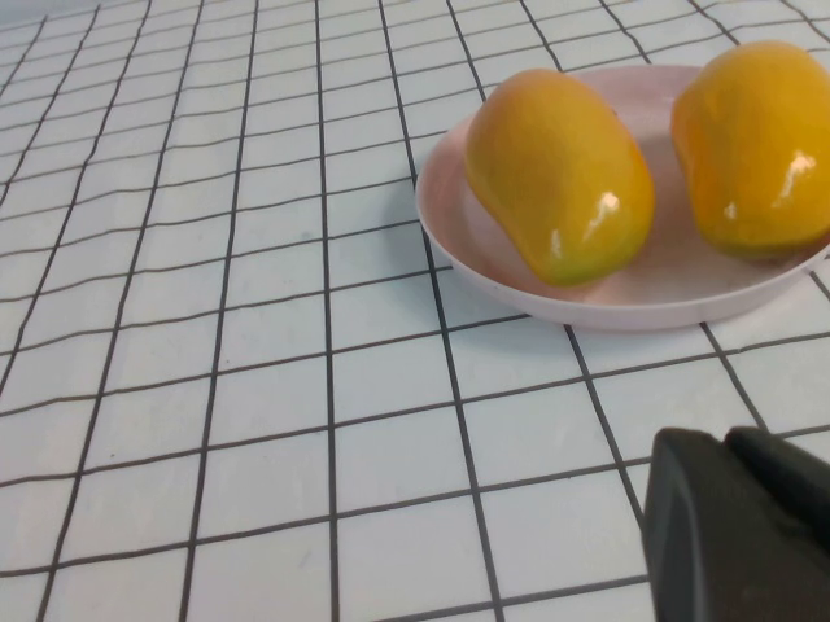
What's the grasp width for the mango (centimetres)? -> 6.1 centimetres
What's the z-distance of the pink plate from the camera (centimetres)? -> 30.6 centimetres
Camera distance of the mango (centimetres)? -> 29.5 centimetres
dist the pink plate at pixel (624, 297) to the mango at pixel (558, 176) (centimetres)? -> 5.4 centimetres
